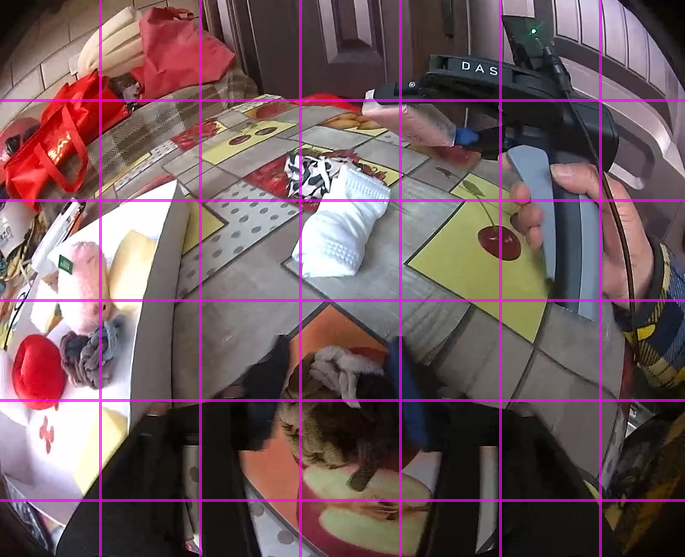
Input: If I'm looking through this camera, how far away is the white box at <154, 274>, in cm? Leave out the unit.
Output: 14.1
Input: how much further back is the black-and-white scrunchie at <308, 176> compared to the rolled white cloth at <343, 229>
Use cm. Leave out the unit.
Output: 4.7
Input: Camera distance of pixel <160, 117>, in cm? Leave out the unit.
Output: 48.4
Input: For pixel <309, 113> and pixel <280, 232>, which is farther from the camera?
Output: pixel <309, 113>
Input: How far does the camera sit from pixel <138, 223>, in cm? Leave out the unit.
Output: 22.9
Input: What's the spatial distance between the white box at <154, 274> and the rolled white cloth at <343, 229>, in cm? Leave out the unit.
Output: 12.7
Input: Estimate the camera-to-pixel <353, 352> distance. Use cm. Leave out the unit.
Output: 13.8
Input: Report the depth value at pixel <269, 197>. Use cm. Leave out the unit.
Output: 24.5
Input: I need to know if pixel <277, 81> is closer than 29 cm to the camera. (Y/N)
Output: N
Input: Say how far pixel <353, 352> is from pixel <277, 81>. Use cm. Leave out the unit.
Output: 87.7
